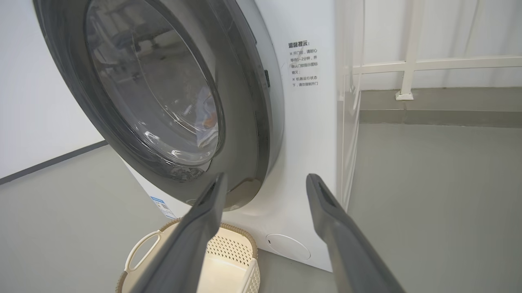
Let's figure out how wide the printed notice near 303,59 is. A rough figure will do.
Approximately 3 cm.
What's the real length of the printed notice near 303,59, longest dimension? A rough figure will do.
Approximately 5 cm.
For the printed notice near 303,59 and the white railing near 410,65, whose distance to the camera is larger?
The white railing.
